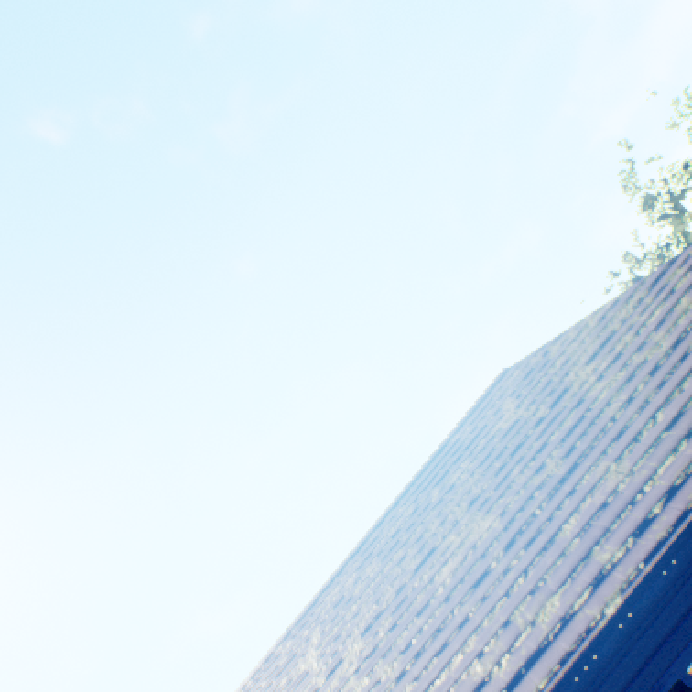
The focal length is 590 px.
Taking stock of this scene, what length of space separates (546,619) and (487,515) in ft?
8.55

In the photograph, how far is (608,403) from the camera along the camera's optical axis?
25.9 ft

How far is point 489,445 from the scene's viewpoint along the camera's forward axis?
1003 cm

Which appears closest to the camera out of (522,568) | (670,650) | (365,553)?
(670,650)

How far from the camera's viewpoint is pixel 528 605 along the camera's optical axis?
238 inches

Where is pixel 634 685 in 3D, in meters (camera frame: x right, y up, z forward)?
(2.59, -3.06, 4.95)

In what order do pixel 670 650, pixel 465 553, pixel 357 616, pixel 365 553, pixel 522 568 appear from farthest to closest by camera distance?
1. pixel 365 553
2. pixel 357 616
3. pixel 465 553
4. pixel 522 568
5. pixel 670 650

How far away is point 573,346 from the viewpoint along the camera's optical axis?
10.3 meters

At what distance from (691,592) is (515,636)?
1.71 meters

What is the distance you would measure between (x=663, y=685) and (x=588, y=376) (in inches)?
192

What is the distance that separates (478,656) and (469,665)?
5.8 inches

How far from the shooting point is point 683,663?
16.1 ft

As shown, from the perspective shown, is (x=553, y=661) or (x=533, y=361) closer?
(x=553, y=661)

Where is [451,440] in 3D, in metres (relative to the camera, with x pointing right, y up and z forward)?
(2.13, -1.99, 11.78)

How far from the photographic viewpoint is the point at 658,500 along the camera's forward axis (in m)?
5.72

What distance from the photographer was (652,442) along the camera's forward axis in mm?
6515

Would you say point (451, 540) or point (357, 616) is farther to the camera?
point (357, 616)

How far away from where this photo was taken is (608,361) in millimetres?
8824

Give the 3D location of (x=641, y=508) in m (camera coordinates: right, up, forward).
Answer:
(2.98, -1.67, 5.83)

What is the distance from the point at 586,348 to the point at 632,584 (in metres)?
5.25

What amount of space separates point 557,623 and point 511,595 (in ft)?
3.03

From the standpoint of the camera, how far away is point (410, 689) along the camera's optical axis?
6.53m

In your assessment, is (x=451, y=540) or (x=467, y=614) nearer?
(x=467, y=614)
